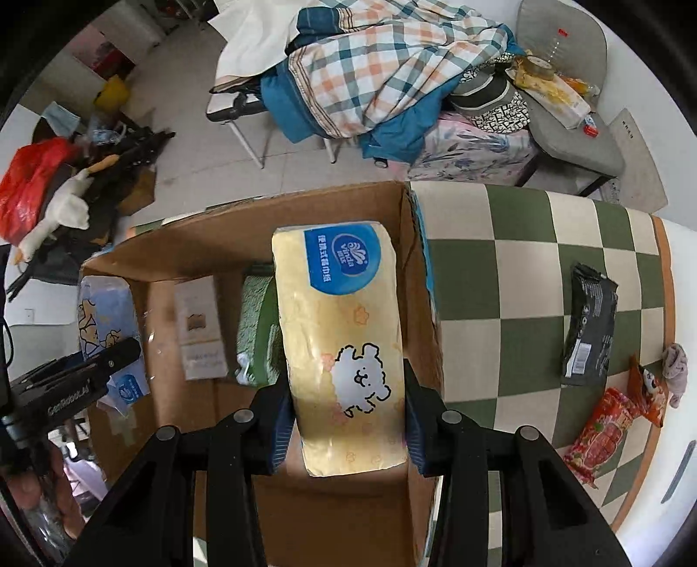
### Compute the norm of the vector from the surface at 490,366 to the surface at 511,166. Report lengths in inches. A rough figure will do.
33

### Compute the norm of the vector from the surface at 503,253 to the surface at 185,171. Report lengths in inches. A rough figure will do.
63

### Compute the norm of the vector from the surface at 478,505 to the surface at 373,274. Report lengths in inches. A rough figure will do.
3

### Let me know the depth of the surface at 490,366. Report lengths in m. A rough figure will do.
0.21

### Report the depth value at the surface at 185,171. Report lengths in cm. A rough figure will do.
120

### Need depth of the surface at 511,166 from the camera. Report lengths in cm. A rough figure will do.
71

